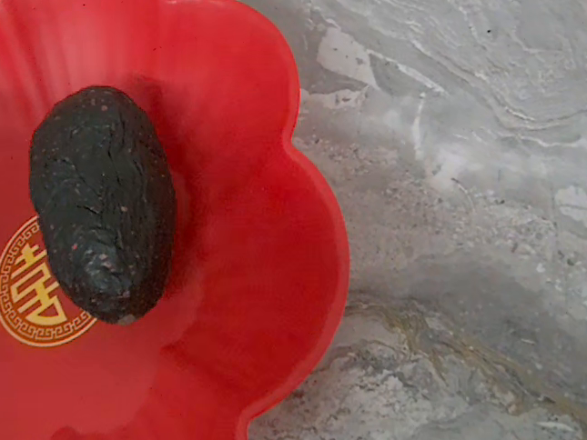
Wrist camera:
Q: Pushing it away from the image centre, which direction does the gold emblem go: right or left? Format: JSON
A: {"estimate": "left"}
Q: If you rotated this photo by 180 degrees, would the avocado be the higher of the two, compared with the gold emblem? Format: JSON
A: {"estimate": "no"}
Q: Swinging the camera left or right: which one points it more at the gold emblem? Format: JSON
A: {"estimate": "left"}
